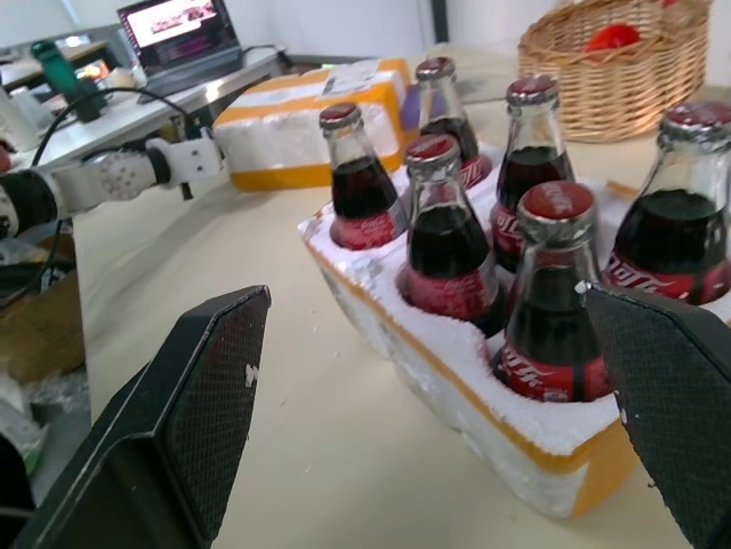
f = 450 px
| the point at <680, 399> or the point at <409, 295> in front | the point at <680, 399> |
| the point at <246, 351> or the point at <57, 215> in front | the point at <246, 351> |
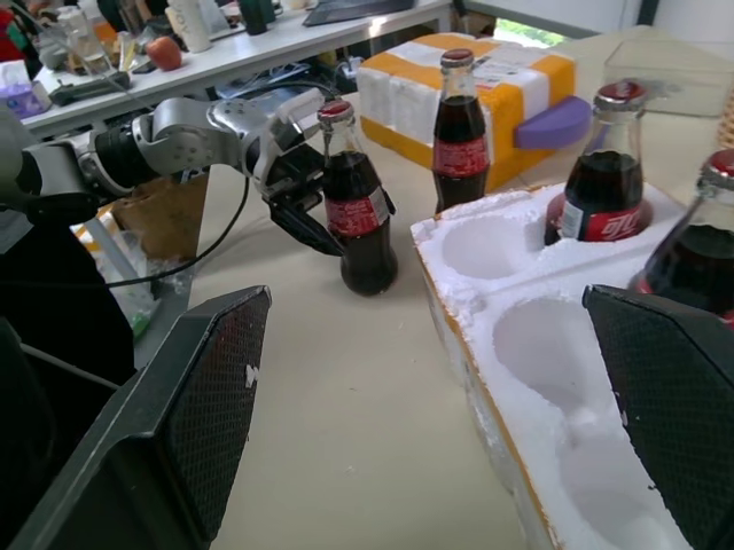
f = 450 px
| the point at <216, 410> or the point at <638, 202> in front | the point at <216, 410> |
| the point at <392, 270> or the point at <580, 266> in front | the point at <580, 266> |
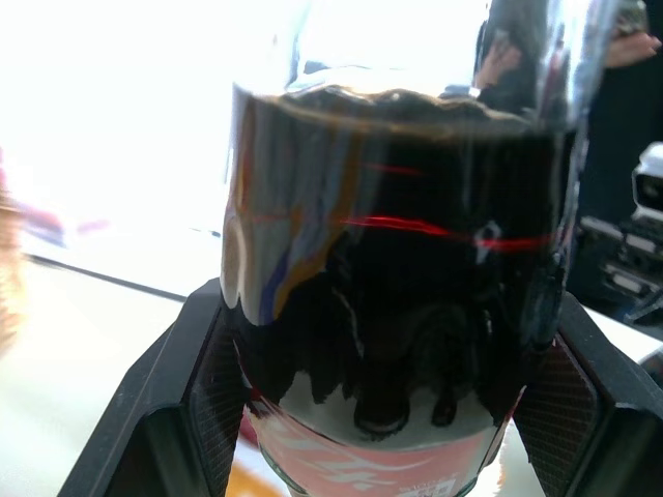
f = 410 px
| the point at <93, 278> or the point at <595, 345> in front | the point at <595, 345> |
